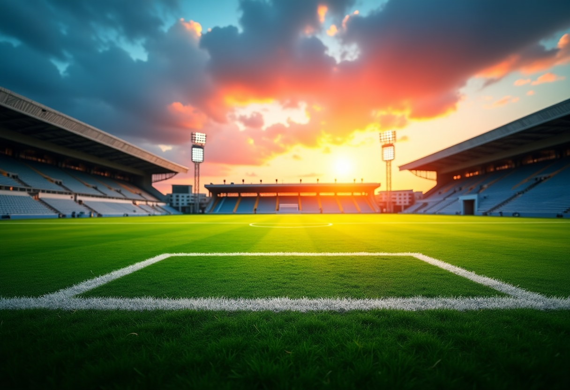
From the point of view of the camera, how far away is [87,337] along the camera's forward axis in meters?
1.86

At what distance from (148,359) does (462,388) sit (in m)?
1.92

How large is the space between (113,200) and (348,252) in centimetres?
4200

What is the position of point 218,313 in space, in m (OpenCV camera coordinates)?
(-0.66, 1.18, 2.33)

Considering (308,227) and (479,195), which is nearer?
(308,227)

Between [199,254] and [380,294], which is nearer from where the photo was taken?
[380,294]

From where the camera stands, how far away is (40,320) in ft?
7.13

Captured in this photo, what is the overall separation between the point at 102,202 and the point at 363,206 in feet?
148

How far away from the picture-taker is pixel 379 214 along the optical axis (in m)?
35.4

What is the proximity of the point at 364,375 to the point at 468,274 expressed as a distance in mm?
3233

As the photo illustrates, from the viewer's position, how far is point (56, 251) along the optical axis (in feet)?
18.6

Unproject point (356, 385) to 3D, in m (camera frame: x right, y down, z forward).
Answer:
(0.41, 1.09, 1.35)

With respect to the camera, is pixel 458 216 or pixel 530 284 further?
pixel 458 216

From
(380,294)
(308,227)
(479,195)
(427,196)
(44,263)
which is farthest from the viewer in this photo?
(427,196)

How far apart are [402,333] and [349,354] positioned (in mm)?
582

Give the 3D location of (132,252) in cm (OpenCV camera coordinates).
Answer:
(-366, 139, 564)

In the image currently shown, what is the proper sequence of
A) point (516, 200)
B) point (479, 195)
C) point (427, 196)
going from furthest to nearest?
point (427, 196) → point (479, 195) → point (516, 200)

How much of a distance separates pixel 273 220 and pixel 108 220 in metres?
17.1

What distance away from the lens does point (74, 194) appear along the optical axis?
3092 centimetres

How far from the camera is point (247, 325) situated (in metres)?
2.04

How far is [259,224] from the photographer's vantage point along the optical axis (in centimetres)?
1495

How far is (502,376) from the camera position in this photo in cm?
138

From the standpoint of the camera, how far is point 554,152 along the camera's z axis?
2931 cm
